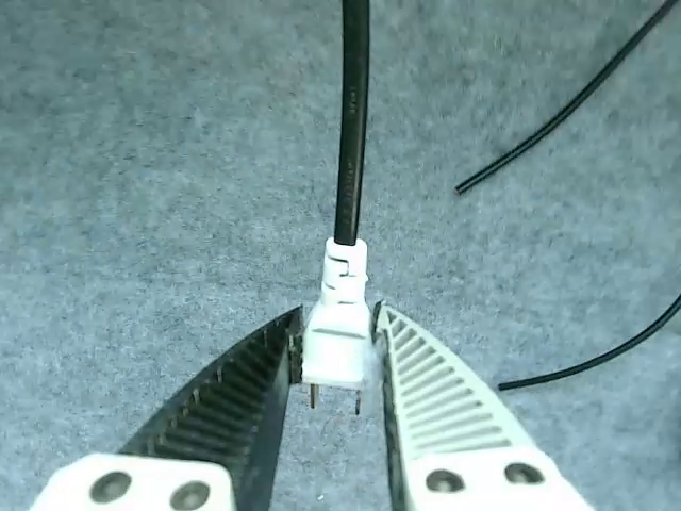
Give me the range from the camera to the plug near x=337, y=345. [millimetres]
112
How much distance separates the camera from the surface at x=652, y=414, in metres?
0.227
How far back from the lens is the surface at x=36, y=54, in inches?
9.1
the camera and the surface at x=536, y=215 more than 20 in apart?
no
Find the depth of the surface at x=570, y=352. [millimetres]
227
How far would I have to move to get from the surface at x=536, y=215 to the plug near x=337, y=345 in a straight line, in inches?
5.7
